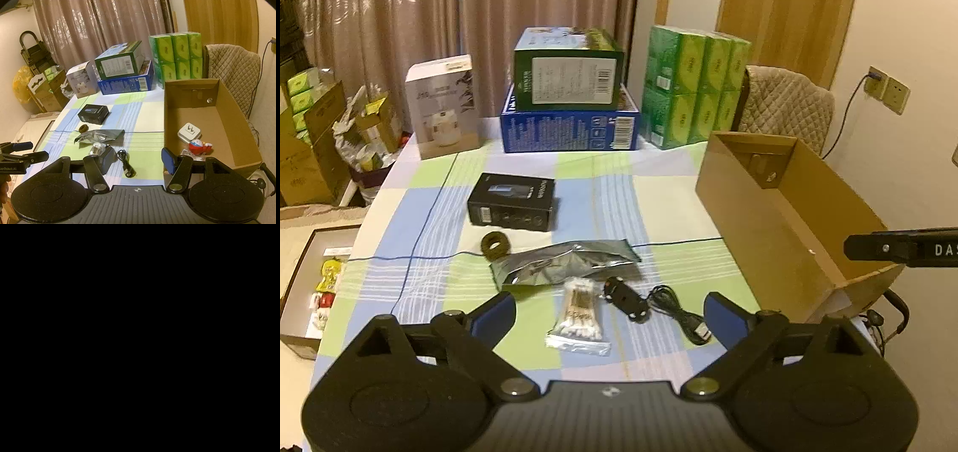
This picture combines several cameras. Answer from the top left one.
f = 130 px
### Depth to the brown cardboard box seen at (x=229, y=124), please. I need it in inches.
13.3in

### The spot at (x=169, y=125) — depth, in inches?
17.7in

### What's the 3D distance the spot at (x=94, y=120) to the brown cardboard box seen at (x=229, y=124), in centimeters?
51.2cm

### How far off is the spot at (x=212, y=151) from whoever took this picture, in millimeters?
338mm

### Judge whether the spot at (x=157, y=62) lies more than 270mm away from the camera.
Yes

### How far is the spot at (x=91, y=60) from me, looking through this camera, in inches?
62.3in

